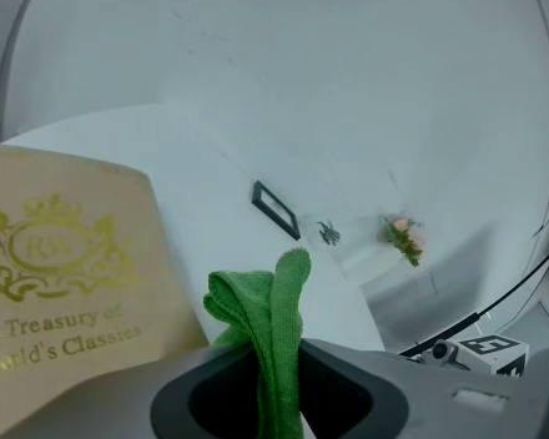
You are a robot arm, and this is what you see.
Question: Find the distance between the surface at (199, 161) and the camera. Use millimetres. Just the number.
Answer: 349

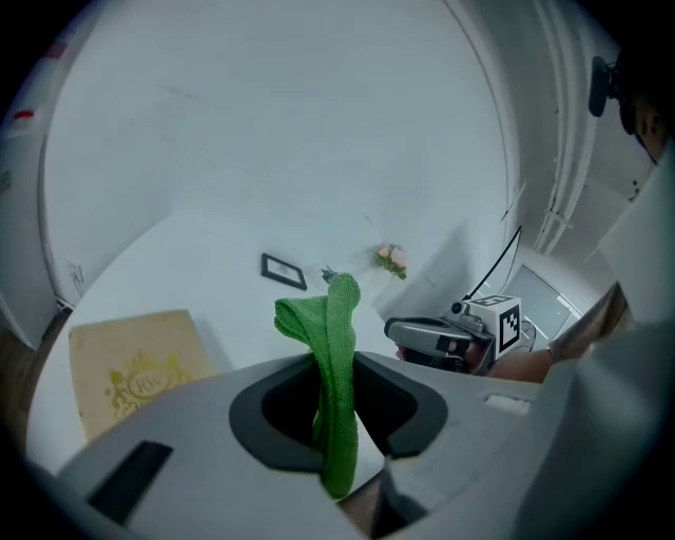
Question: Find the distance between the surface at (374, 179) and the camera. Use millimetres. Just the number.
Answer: 507

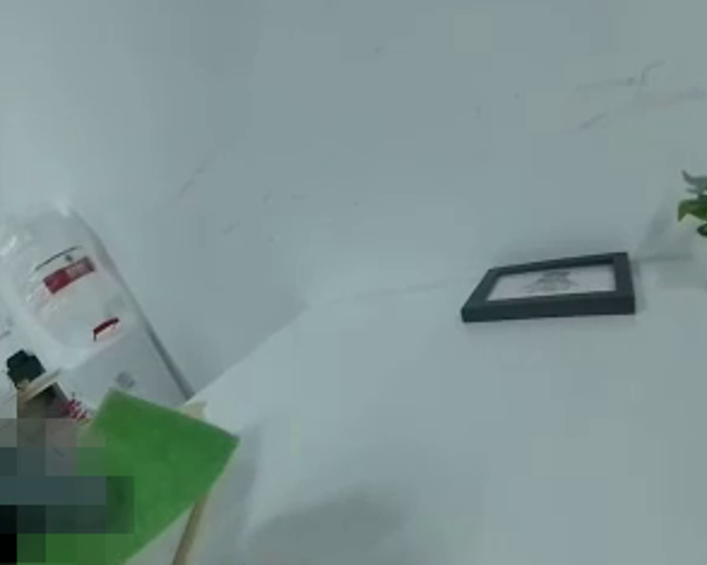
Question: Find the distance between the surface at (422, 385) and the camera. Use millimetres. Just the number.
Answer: 298

